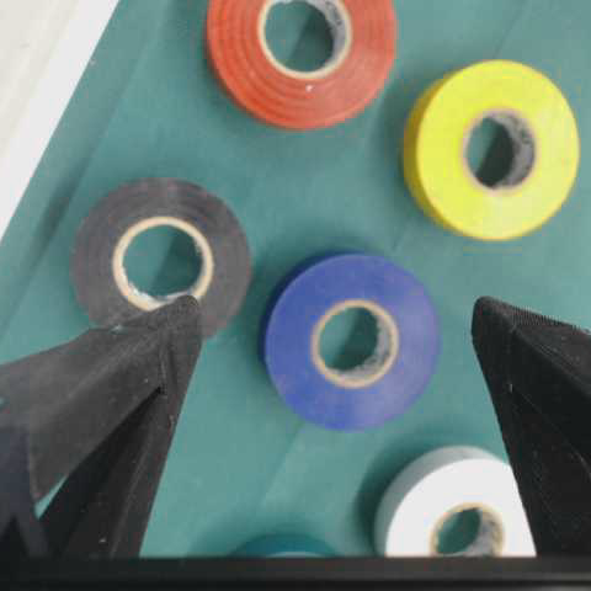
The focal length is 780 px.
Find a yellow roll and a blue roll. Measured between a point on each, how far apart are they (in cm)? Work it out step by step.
Yellow roll: at (510, 92), depth ≈ 32.8 cm
Blue roll: at (357, 399), depth ≈ 32.8 cm
Difference across the image ≈ 14.4 cm
Depth difference = 32.8 - 32.8 = 0.0 cm
Straight-line distance = √(difference across the image² + depth difference²) = √(14.4² + 0.0²) = 14.4 cm
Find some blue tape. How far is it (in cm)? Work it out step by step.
Pixel: (283, 544)
Edge pixels: (241, 546), (326, 546)
Size in the image = 326 - 241 = 85 px
Actual size ≈ 3.8 cm
Distance = focal length × actual size / size in the image = 780 × 3.8 / 85 = 34.9 cm
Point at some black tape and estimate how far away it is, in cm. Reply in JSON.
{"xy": [143, 200], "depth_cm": 29.4}
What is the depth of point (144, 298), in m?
0.303
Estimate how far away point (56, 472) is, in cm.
9.9
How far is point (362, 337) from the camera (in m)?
0.344
